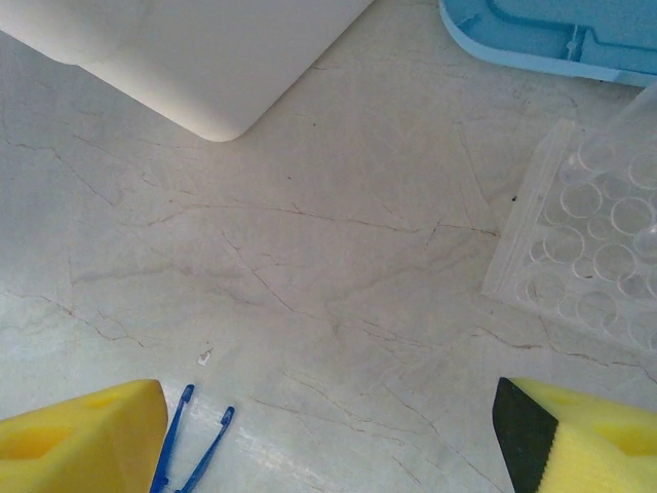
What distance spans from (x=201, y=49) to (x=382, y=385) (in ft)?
0.539

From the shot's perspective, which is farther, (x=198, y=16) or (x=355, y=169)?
(x=355, y=169)

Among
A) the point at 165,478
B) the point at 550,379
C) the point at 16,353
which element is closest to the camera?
the point at 550,379

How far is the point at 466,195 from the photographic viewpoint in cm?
19.6

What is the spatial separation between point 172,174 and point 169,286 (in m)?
0.064

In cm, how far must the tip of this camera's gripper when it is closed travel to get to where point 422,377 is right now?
11.2

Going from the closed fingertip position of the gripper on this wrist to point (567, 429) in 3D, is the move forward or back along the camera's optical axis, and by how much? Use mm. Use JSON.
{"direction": "back", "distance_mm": 26}

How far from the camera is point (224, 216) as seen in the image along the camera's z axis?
22.0cm

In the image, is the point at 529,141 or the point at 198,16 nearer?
the point at 198,16

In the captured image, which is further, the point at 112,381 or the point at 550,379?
the point at 112,381

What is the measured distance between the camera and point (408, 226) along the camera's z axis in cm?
20.0

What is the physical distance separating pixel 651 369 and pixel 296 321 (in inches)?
6.31

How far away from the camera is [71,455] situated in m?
0.061

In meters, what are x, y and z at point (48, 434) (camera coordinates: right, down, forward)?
(-0.048, 0.033, 0.070)

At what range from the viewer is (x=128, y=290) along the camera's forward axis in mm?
227

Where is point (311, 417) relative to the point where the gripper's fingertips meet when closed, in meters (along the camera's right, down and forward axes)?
(-0.008, 0.049, 0.107)

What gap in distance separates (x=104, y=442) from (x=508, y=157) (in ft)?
0.639

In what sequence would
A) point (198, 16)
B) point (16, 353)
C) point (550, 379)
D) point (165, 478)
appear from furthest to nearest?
1. point (16, 353)
2. point (165, 478)
3. point (550, 379)
4. point (198, 16)

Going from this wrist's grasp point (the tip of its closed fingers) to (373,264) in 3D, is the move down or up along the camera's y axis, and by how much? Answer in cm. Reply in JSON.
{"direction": "up", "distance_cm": 2.7}

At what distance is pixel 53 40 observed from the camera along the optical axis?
110 millimetres

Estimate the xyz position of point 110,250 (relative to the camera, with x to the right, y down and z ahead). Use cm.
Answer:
(-12.4, 0.1, 23.2)

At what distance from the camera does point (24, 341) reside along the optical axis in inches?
9.34

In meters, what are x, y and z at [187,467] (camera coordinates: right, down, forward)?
(-0.071, 0.115, 0.209)

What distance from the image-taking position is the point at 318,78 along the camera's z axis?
0.715 feet

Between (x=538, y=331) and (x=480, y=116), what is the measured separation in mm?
106

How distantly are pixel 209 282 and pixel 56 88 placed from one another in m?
0.164

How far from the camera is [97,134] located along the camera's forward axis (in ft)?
0.797
